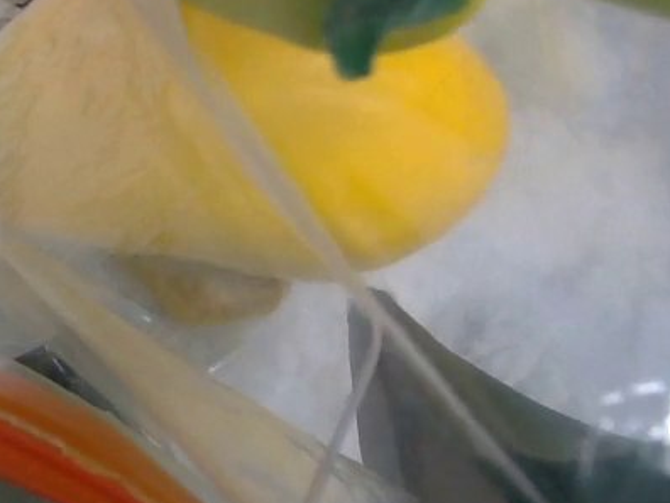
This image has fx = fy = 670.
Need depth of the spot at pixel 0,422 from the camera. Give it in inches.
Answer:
Around 3.0 inches.
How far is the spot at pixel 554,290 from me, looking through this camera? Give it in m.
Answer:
Roughly 0.391 meters.
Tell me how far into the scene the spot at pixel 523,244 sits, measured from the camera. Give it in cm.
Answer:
The camera is 36.5 centimeters from the spot at pixel 523,244.
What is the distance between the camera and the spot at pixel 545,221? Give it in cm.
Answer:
It's 38.8 centimeters away.
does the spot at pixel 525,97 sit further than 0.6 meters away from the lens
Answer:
no
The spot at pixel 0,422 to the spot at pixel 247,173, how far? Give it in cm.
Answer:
7.3 centimeters or so.
